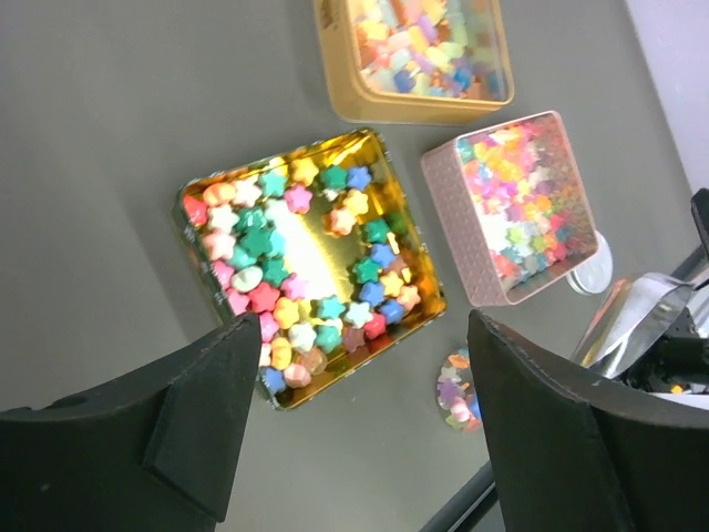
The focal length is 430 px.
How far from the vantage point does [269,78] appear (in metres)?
0.37

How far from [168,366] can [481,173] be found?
1.388ft

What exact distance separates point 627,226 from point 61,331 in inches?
26.56

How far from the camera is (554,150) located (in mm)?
498

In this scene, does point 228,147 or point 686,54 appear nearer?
point 228,147

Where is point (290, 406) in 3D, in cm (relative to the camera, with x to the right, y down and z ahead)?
(-5.0, 10.0, 30.8)

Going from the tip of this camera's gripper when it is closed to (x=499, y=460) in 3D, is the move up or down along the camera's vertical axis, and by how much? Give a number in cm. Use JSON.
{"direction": "down", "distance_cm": 3.2}

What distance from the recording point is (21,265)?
10.71 inches

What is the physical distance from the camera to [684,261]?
68.5cm

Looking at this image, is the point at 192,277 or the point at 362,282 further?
the point at 362,282

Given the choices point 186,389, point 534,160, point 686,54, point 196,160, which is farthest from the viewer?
point 686,54

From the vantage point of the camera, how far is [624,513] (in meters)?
0.06

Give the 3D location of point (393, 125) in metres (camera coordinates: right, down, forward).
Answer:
(0.033, -0.140, 0.430)

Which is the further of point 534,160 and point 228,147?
point 534,160

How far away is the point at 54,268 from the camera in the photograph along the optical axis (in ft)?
0.92

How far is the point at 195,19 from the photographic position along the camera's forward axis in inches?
13.51

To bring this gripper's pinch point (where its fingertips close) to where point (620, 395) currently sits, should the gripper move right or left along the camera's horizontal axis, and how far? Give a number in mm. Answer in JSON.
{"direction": "right", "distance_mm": 47}

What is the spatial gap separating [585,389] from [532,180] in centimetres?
46.9

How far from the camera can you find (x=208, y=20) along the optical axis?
0.35 m

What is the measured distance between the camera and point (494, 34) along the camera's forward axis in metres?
0.45

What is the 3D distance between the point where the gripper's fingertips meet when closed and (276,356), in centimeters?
19.3

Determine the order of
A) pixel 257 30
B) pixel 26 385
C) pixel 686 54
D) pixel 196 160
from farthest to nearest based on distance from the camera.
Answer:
pixel 686 54
pixel 257 30
pixel 196 160
pixel 26 385

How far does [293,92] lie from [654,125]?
23.87 inches

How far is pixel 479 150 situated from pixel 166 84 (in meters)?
0.31

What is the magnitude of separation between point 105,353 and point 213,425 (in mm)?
231

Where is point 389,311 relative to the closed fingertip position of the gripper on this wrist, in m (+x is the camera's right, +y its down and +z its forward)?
(0.025, 0.021, 0.236)

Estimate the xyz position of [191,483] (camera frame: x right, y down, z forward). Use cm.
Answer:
(-3.6, 4.6, 9.2)
